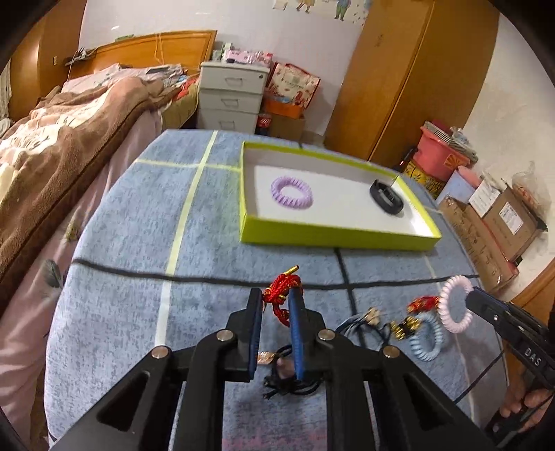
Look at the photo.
foreground pick, the green-walled tray at 332,236 vs the spot at 160,286: the spot at 160,286
the spot at 190,234 depth: 182 millimetres
the spot at 190,234 distance from the green-walled tray at 332,236: 131 millimetres
camera proximity the blue cloth at 132,222 vs the spot at 317,124: the blue cloth at 132,222
measured distance the spot at 144,160 to the blue cloth at 132,222: 121 millimetres
measured distance the spot at 317,124 to the spot at 393,258: 1725 millimetres
closest to lens, the spot at 264,194 or the spot at 168,214: the spot at 168,214
